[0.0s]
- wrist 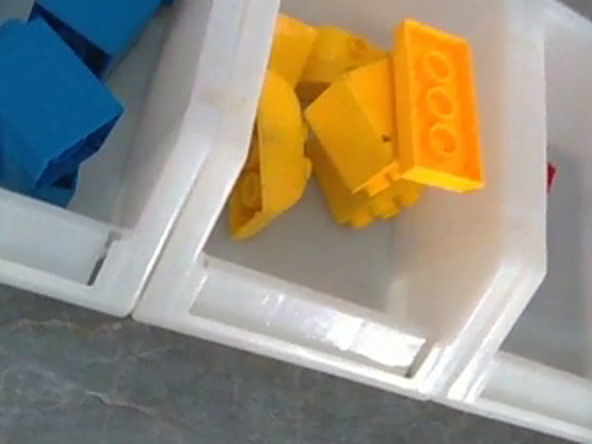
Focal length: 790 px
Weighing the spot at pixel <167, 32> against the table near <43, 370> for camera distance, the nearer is the table near <43, 370>.
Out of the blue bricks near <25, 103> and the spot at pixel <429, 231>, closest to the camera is the blue bricks near <25, 103>.
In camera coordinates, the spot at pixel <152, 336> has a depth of 0.291 m.
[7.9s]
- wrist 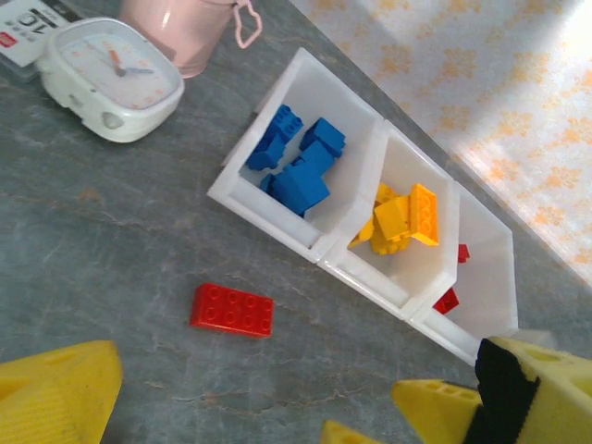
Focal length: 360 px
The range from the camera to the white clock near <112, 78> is 0.287 m.
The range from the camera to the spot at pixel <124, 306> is 0.266 m.
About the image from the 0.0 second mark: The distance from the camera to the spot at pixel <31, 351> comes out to 0.271 m.
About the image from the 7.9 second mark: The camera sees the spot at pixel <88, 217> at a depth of 0.275 m.
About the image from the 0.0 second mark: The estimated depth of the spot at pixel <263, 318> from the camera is 0.269 m.
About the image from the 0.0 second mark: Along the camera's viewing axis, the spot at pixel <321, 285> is 0.327 m out.
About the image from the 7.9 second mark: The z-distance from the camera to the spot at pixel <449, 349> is 0.402 m.
